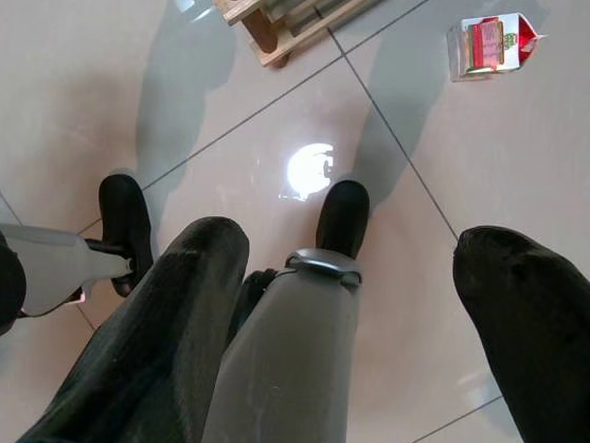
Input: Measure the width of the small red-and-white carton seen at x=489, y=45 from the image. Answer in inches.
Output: 2.8 inches.
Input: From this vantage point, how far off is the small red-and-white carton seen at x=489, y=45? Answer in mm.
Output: 536 millimeters.
